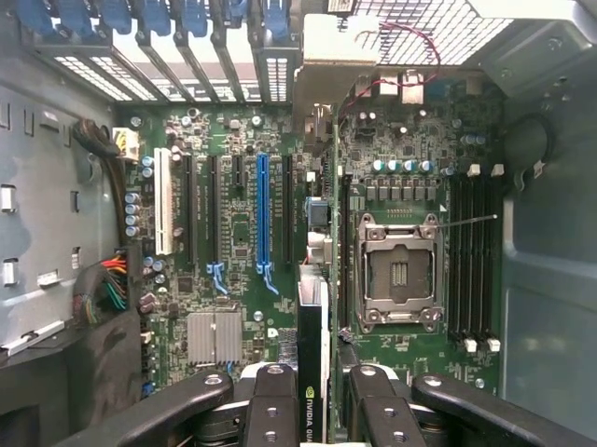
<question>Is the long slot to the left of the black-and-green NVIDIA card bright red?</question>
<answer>No slot there is bright red; the brightly coloured one is blue.</answer>
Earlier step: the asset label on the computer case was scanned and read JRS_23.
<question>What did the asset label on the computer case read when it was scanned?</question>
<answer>JRS_23</answer>
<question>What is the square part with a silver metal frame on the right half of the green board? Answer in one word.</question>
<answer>Socket</answer>
<question>Which lies at a shorter distance from the camera: the surface at [242, 125] or the surface at [270, 25]?</question>
<answer>the surface at [270, 25]</answer>
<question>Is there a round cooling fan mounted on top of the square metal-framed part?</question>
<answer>No, nothing is mounted on top of it, and its centre is exposed.</answer>
